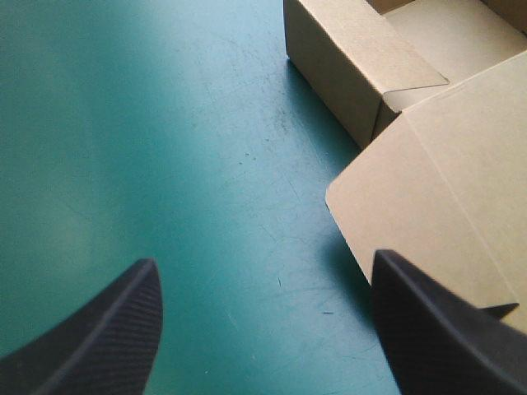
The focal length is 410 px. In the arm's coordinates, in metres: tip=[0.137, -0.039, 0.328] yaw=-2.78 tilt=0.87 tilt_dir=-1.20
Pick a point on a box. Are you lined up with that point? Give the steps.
Box: at (372, 65)
Spot straight below the gripper: (272, 364)
Offset right in the image ~ 0.098 m
Offset up in the image ~ 0.226 m
Image right, in the arm's axes = (cos(yaw), sin(yaw)) = (cos(-2.78), sin(-2.78)) = (-0.935, -0.354)
Image up, in the arm's axes = (-sin(yaw), cos(yaw)) = (0.354, -0.935)
Move = offset right * image right + offset up * image up = 0.098 * (-0.935, -0.354) + 0.226 * (0.354, -0.935) = (-0.012, -0.246) m
New position = tip + move = (0.137, -0.039) + (-0.012, -0.246) = (0.125, -0.285) m
Length of the move = sqrt((-0.012)**2 + (-0.246)**2) = 0.246 m
Lined up (within 0.02 m)? 0.246 >= 0.02, so no
